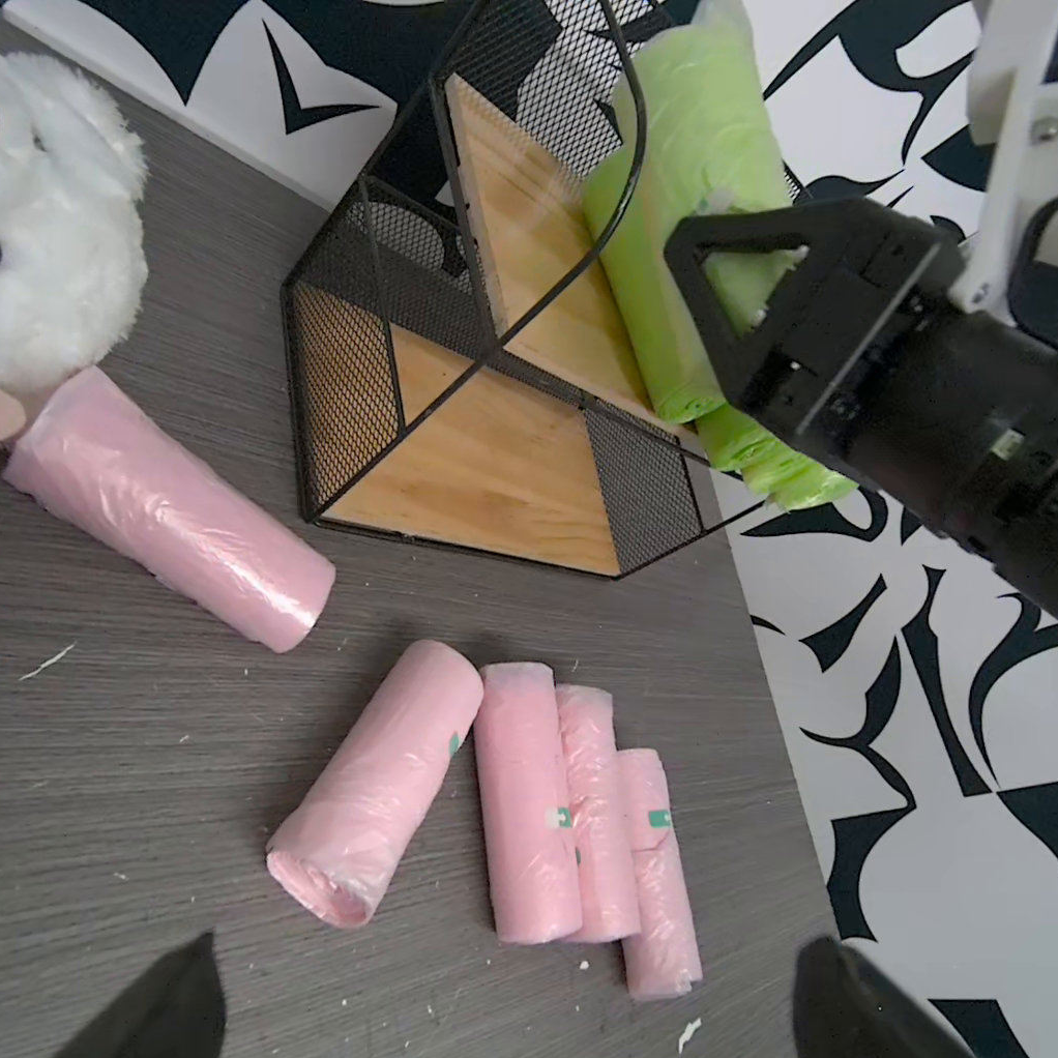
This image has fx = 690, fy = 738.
> How far is the pink roll at pixel column 108, row 472 from me, looking through this camera? No need to be exact. Write numbers in words.
twenty-eight centimetres
> Jaw opening for the pink roll at pixel column 108, row 472? No need to be exact. Write numbers in words.
five centimetres
